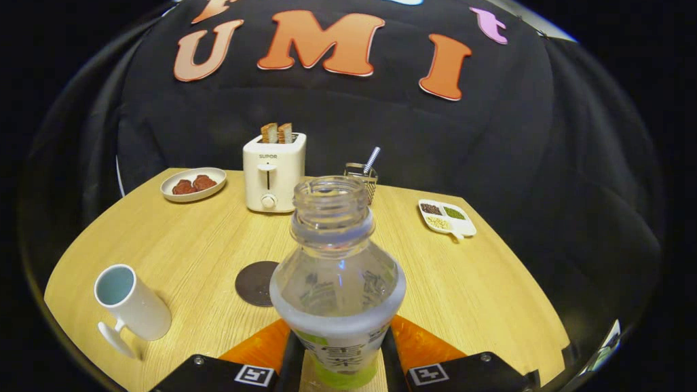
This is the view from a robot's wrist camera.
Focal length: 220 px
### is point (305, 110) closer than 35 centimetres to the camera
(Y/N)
N

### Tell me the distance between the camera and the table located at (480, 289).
30.0 centimetres

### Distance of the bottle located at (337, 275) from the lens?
8.0 centimetres

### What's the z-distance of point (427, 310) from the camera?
26.1 centimetres

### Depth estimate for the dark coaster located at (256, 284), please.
26.5 centimetres

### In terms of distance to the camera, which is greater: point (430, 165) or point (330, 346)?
point (430, 165)

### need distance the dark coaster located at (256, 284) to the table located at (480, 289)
36.0 centimetres

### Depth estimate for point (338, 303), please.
7.6 centimetres

